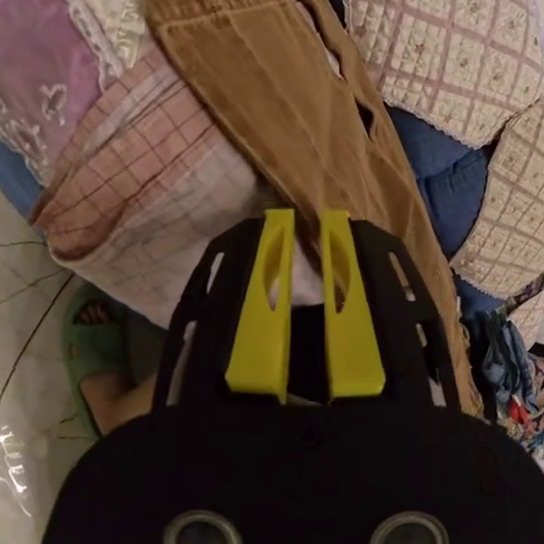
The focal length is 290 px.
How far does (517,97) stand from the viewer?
0.887 meters

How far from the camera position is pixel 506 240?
4.704 feet

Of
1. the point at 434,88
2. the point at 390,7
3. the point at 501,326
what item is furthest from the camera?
the point at 501,326

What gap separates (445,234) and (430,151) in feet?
1.798

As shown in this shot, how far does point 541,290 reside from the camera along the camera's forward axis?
1.900 metres

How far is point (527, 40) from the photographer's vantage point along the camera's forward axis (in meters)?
0.675

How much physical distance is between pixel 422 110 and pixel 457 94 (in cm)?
18.4

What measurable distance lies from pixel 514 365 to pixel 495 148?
4.036 ft

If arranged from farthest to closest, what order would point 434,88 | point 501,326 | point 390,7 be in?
point 501,326
point 434,88
point 390,7

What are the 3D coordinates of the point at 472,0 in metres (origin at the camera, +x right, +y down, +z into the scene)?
(0.751, -1.006, 0.608)

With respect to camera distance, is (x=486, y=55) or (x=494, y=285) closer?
(x=486, y=55)

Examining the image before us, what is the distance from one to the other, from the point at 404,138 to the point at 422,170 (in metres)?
0.212

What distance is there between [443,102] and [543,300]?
2.323 m

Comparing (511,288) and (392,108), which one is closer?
(392,108)

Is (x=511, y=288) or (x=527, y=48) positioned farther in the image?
(x=511, y=288)

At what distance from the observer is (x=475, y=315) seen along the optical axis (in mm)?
1731

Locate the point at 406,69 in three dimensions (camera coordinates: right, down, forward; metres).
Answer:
(0.492, -0.734, 0.827)

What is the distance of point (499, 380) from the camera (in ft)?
4.161

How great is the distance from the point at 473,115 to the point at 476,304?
55.34 inches

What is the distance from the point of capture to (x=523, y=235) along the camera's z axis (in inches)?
56.07

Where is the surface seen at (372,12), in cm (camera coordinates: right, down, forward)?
(32.8, -87.7, 69.8)

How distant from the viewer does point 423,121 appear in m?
0.981

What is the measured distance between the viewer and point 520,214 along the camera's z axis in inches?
51.74
